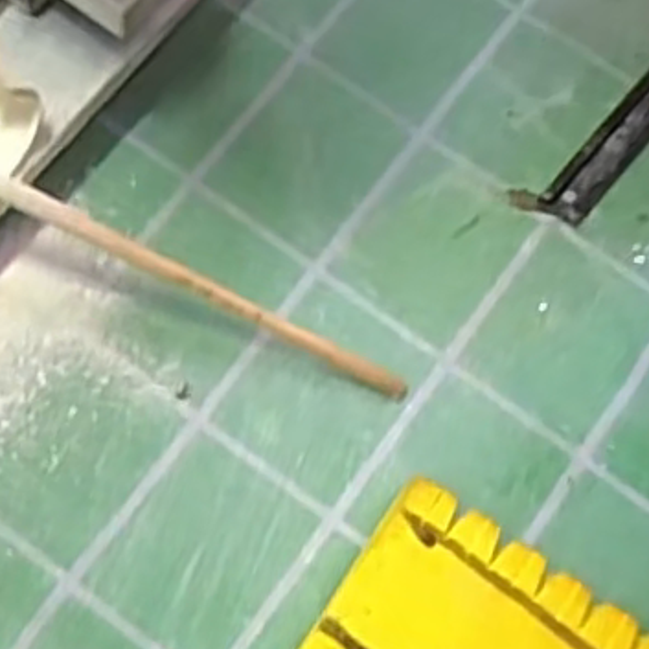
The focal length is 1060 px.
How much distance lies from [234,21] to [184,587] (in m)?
0.15

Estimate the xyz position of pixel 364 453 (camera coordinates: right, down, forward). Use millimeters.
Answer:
(9, 30, 249)

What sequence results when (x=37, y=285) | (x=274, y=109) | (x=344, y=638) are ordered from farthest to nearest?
(x=274, y=109) > (x=37, y=285) > (x=344, y=638)

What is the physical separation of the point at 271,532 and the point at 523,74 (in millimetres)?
140

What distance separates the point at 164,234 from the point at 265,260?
0.084 feet

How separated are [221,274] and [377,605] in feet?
0.29

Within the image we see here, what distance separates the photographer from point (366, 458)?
0.25 meters

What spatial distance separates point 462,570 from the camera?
0.23 m

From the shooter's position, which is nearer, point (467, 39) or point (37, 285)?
point (37, 285)

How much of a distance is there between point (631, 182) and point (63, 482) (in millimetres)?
162

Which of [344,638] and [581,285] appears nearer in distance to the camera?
[344,638]

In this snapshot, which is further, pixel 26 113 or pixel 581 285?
pixel 581 285

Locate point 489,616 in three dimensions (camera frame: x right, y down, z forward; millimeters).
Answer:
(35, 62, 227)

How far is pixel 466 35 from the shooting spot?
0.969 feet

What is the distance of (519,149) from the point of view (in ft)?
0.94

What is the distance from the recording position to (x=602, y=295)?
0.27 metres

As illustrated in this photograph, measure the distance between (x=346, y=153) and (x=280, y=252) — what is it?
3.3 cm

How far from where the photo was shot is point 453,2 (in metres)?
0.30

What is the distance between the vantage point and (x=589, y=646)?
229 millimetres

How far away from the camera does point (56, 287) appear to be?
0.824 feet

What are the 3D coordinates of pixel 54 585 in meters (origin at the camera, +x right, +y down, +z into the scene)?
(-0.059, 0.057, 0.224)

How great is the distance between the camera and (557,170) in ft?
0.94

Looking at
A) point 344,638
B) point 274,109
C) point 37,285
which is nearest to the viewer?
point 344,638
